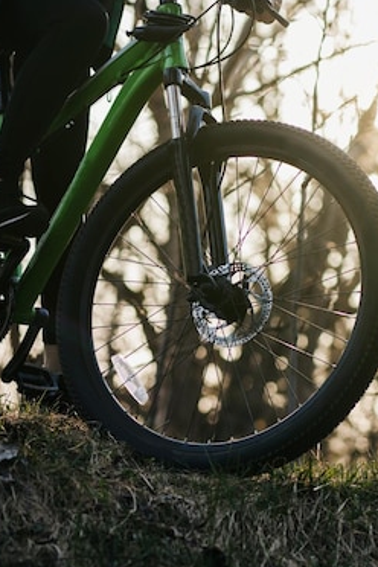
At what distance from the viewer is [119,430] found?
11.6ft

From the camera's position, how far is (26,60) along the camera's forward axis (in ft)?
12.1

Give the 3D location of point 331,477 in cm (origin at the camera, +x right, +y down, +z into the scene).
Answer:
(39, 54, 341)

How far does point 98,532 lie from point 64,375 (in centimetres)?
79

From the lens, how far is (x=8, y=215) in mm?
3747

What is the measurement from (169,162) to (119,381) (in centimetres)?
69

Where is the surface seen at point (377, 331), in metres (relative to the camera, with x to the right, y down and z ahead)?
(0.48, 0.12, 3.15)

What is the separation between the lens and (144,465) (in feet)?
11.4

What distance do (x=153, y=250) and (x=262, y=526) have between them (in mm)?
1644

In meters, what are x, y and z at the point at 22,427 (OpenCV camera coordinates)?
(-0.47, 0.41, 3.49)

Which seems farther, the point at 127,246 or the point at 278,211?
the point at 278,211

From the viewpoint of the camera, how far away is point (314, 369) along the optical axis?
1415 centimetres

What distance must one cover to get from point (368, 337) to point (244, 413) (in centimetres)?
1296

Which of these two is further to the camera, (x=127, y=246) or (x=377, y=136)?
(x=377, y=136)

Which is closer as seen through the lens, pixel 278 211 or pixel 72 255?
pixel 72 255

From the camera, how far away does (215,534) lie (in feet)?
9.84

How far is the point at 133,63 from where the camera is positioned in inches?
146

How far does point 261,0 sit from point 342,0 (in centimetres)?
693

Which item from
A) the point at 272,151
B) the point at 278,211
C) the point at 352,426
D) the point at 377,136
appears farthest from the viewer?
the point at 352,426

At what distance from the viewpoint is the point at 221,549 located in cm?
292

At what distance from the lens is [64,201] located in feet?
12.4

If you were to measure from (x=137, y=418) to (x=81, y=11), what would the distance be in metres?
1.20

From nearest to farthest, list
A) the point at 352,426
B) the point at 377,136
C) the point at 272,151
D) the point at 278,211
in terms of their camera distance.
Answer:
1. the point at 272,151
2. the point at 278,211
3. the point at 377,136
4. the point at 352,426
